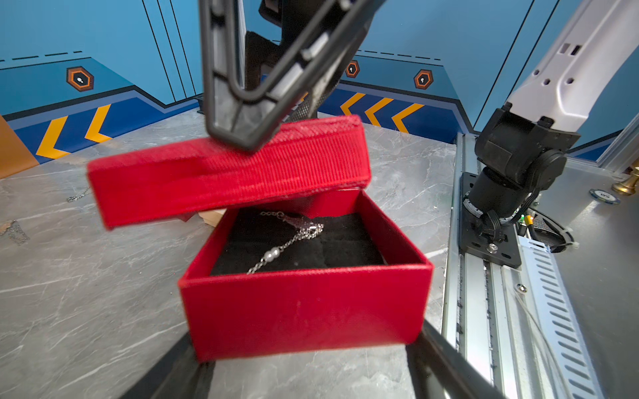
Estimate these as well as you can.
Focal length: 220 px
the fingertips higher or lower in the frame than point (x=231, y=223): lower
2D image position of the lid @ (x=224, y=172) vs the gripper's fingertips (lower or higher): higher
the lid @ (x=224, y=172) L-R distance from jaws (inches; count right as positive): -1.1
